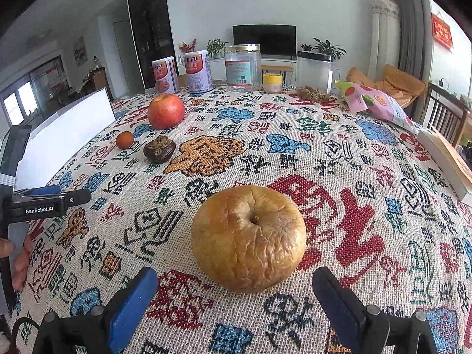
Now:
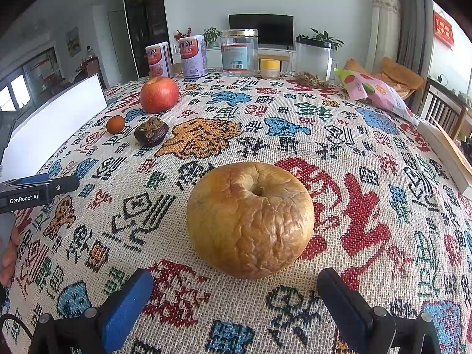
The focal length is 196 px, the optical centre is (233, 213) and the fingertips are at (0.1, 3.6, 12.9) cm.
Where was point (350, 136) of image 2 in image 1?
[348, 150]
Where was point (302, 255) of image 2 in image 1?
[298, 267]
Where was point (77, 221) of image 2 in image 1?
[90, 232]
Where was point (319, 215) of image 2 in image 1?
[315, 229]
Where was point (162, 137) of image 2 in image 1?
[170, 154]
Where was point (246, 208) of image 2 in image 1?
[241, 239]
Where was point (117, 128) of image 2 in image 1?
[126, 144]
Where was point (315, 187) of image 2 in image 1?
[312, 202]
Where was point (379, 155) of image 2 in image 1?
[376, 168]
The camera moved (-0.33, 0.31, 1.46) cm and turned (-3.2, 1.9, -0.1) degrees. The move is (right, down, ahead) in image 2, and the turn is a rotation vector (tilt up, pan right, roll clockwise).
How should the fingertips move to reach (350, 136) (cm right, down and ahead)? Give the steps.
Match in image 1: (348, 150)
Lens distortion: too large to triangulate
Depth by eye ≈ 20.9 cm
Right of the camera ≈ 15.4 cm
Down from the camera ≈ -10.1 cm
From the fingertips = (right, down, depth) − fingertips = (15.4, -10.1, 20.9) − (0.1, 3.6, 12.9) = (15.3, -13.7, 8.0) cm
Is that point where the fingertips would close? no
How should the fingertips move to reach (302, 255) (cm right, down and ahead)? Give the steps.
Match in image 1: (298, 267)
Lens distortion: small
With the camera's turn undone = (298, 267) rotated by (3.2, -1.9, 0.1) degrees = (290, 255)
Shift in x = 290 − 302 = -12 px
Pixels from centre = 290 − 233 = 57 px
Depth = (focal length × move right − pixels from centre × move ahead) / shift = (196 × (-0.33) − 57 × 1.46) / (-12) = (-64.68 − 83.22) / (-12) = -147.9 / (-12) = 12.3 cm
Right of the camera ≈ 4.6 cm
Down from the camera ≈ 2.8 cm
From the fingertips = (right, down, depth) − fingertips = (4.6, 2.8, 12.3) − (0.1, 3.6, 12.9) = (4.5, -0.8, -0.6) cm
Is that point where the fingertips would close? maybe
